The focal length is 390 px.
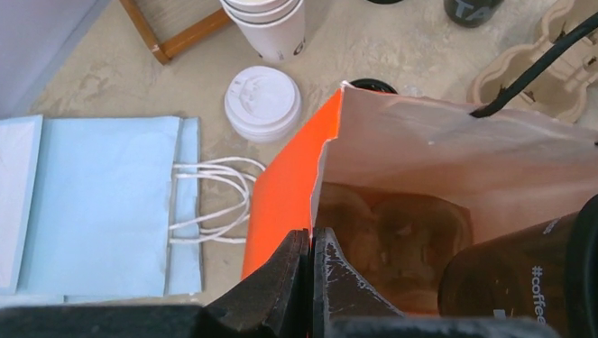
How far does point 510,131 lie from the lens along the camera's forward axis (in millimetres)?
176

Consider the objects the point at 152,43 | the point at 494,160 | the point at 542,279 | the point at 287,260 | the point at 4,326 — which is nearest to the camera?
the point at 4,326

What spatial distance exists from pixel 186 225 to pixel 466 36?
41.0 centimetres

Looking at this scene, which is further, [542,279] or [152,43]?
[152,43]

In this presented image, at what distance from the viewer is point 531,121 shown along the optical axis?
0.166 meters

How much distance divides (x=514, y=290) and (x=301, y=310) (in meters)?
0.112

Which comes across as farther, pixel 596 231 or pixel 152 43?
pixel 152 43

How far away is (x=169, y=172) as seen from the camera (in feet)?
1.510

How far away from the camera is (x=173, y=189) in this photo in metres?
0.462

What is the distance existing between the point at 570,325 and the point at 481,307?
0.050 meters

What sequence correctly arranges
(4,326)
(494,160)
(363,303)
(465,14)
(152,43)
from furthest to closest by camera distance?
(152,43) > (465,14) > (494,160) > (363,303) > (4,326)

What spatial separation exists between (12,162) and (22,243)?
10.1cm

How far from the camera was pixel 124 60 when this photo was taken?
52.6 centimetres

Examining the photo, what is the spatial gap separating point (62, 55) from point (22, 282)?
290 millimetres

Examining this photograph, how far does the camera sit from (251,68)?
0.468 meters

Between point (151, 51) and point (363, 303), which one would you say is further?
point (151, 51)

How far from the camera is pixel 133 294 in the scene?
44.5cm

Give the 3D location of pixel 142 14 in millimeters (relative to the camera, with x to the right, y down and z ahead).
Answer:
(-207, -205, 532)

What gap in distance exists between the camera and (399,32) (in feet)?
1.592

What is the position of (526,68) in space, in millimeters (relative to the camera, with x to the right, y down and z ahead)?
(254, -113, 410)

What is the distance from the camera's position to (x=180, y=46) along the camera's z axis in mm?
491

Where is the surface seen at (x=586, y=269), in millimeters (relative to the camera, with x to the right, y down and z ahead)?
(98, 34, 123)

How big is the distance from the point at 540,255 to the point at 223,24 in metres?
0.452
